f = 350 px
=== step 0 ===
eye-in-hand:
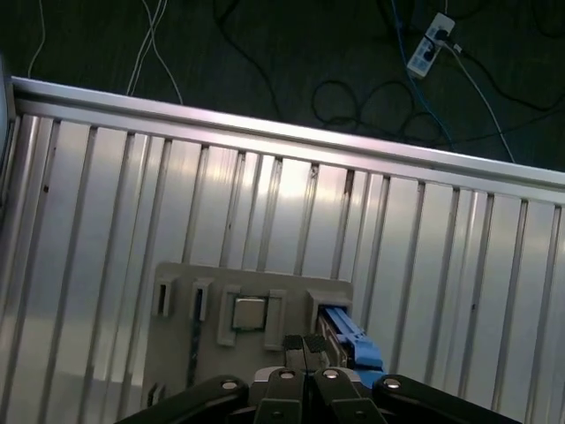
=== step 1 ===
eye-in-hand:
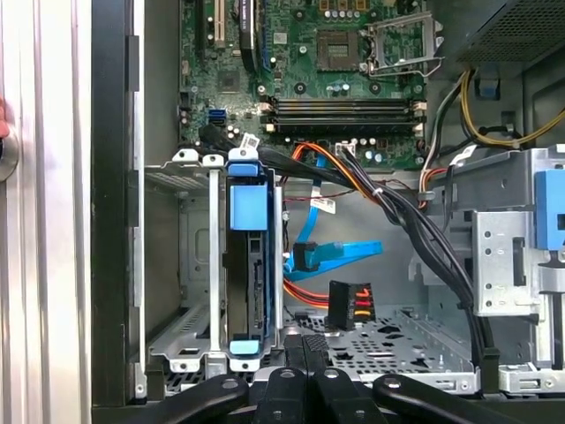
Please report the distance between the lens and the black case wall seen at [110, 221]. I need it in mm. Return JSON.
{"estimate_mm": 188}
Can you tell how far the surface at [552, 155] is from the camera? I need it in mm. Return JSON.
{"estimate_mm": 202}
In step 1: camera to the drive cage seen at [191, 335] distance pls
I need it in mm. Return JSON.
{"estimate_mm": 241}
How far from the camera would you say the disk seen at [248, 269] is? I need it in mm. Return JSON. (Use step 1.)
{"estimate_mm": 210}
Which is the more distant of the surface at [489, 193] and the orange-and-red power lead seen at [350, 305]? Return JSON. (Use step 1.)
{"estimate": "surface at [489, 193]"}
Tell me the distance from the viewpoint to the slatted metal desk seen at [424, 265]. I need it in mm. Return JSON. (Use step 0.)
{"estimate_mm": 383}
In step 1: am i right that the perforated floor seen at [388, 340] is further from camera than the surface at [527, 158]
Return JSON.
{"estimate": true}
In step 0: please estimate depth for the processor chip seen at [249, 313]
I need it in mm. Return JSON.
{"estimate_mm": 356}
